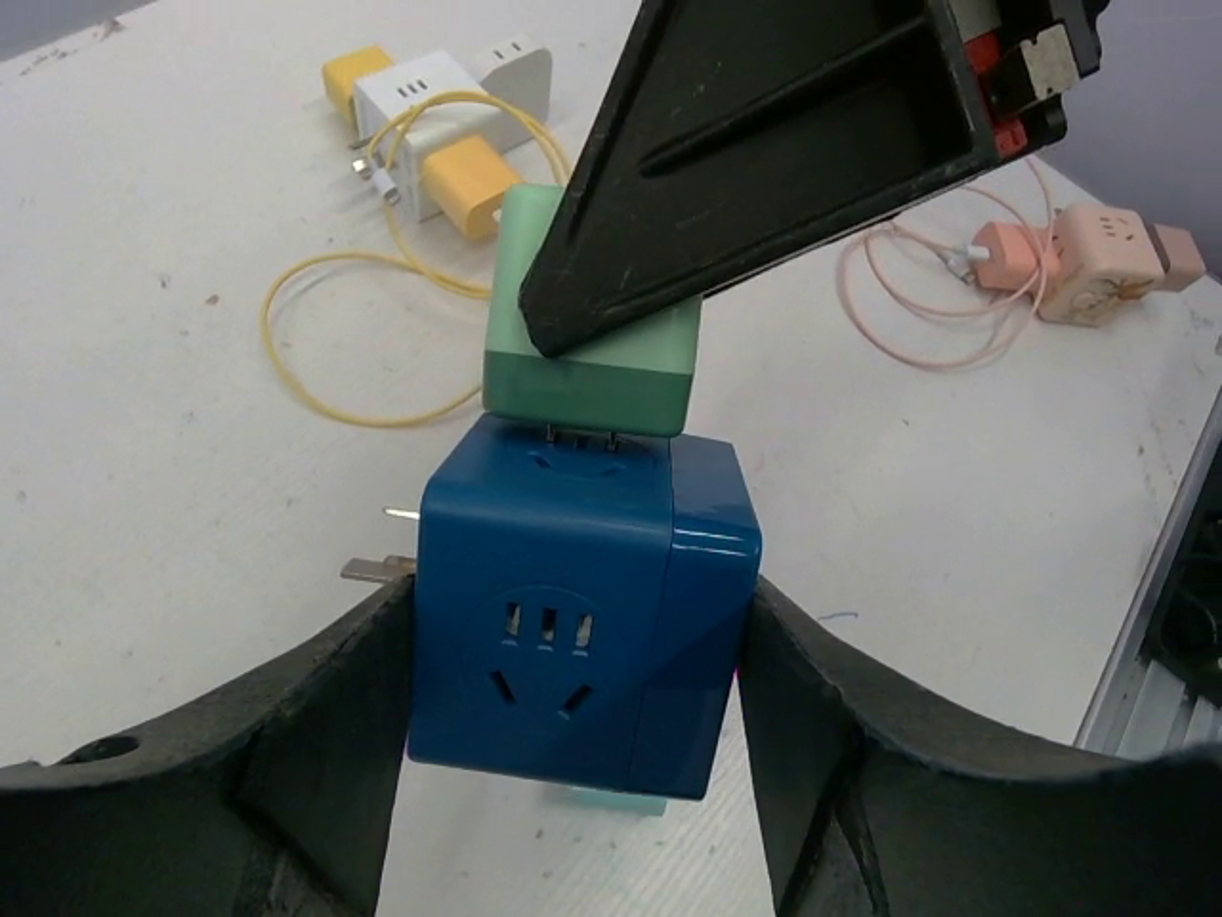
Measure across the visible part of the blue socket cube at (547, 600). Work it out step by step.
Physical size ≈ 5.6 cm
Edge pixels: (415, 583), (742, 625)
Apparent size = √((742 - 415)² + (625 - 583)²) = 330 px
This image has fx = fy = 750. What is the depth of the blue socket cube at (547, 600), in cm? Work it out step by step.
Depth = focal length · physical size / apparent size = 750 · 5.6 / 330 = 12.7 cm
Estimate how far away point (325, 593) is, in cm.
33.8
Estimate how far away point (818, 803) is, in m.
0.088
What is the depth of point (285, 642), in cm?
32.5
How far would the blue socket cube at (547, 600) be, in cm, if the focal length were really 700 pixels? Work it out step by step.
Depth = focal length · physical size / apparent size = 700 · 5.6 / 330 = 11.9 cm
